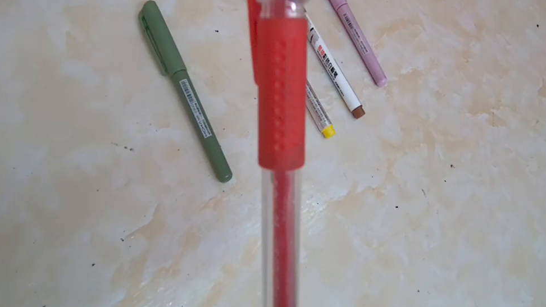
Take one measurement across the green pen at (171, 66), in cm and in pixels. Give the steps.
Actual size ≈ 13.6 cm
Edges: (144, 4), (223, 182)
Size in pixels = √((223 − 144)² + (182 − 4)²) = 195 px
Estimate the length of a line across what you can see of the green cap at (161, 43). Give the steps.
Actual size ≈ 5.5 cm
Edges: (144, 5), (175, 72)
Size in pixels = √((175 − 144)² + (72 − 5)²) = 74 px
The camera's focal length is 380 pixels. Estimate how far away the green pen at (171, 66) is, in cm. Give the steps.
Distance from the camera = focal length × actual size ÷ size in pixels = 380 × 13.6 ÷ 195 = 26.5 cm
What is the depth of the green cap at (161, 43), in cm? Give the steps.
Distance from the camera = focal length × actual size ÷ size in pixels = 380 × 5.5 ÷ 74 = 28.2 cm
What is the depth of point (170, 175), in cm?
25.0
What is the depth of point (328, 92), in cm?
32.5
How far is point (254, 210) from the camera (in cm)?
26.2
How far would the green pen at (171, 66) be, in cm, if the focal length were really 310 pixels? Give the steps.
Distance from the camera = focal length × actual size ÷ size in pixels = 310 × 13.6 ÷ 195 = 21.6 cm
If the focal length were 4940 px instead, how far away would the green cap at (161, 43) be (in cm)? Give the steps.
Distance from the camera = focal length × actual size ÷ size in pixels = 4940 × 5.5 ÷ 74 = 367.2 cm
